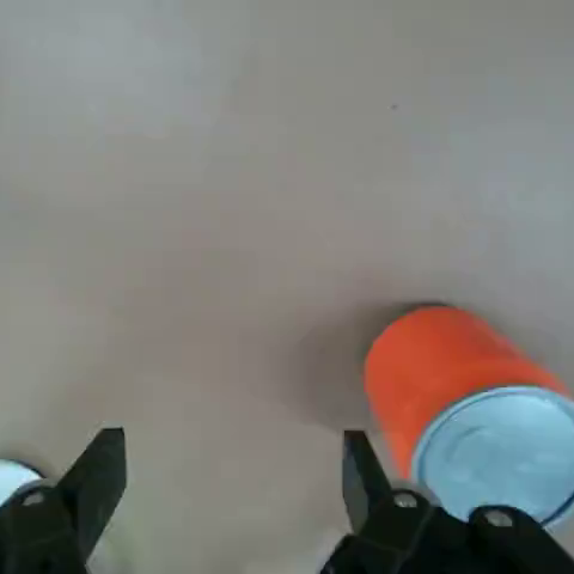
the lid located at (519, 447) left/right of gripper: right
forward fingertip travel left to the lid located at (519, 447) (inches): 10
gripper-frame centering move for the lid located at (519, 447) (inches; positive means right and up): (9, -5)
